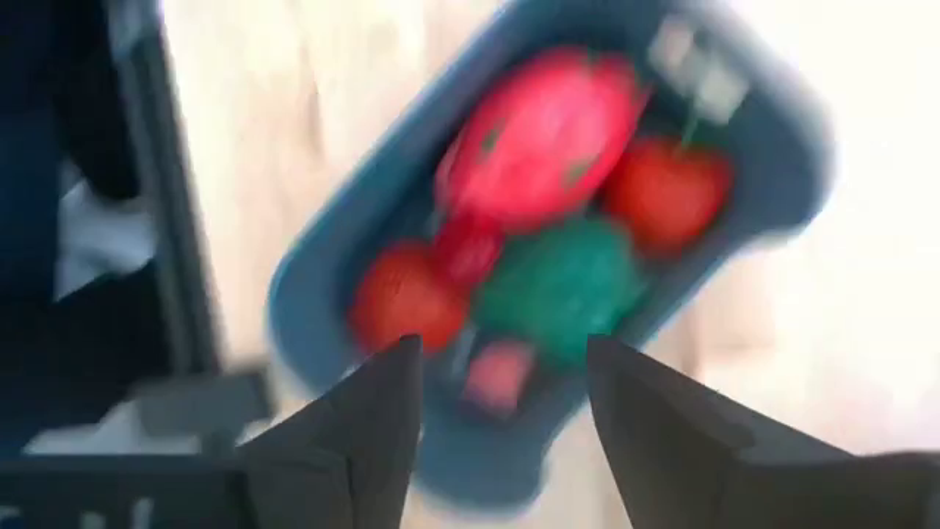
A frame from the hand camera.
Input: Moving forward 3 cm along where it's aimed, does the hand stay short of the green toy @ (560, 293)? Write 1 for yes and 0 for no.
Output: 1
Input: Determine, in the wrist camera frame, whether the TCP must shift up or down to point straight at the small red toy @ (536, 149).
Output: That's a move up.
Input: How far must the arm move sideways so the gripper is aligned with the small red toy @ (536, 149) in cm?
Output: 1.2 cm to the right, more or less.
